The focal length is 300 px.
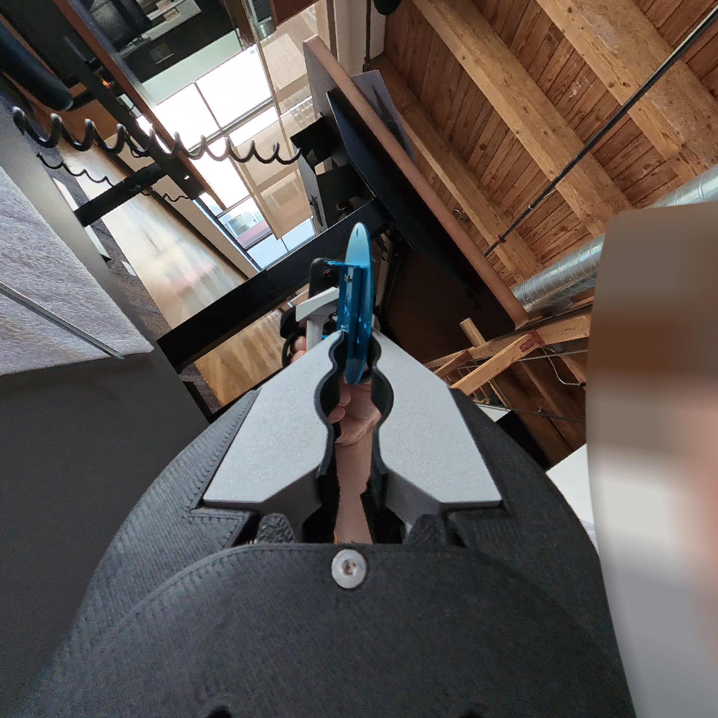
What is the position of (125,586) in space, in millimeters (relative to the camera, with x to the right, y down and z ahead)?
(-40, 39, 52)

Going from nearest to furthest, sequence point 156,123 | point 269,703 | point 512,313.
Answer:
point 269,703, point 512,313, point 156,123

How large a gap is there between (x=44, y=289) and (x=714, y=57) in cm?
307.2

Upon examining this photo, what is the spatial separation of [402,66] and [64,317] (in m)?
5.079

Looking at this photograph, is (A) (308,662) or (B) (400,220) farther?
(B) (400,220)

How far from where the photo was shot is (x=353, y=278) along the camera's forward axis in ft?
0.430

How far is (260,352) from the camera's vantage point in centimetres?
380.4

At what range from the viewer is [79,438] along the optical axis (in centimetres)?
14.6

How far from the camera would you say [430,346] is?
1.169 meters

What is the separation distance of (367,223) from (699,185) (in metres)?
1.975

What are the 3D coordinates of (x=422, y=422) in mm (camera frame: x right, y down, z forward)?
(17, 17, 83)

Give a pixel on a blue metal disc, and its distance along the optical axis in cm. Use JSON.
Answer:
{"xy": [358, 272], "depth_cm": 12.9}

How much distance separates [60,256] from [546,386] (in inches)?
212.45

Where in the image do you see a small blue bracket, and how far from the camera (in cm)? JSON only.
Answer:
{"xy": [347, 295], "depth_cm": 14.3}

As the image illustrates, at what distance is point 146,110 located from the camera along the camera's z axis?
3.787ft

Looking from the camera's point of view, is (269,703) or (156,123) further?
(156,123)

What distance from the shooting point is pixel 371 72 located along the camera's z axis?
539 millimetres

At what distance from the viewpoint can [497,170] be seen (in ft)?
11.141

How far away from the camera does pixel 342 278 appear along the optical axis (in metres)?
0.153
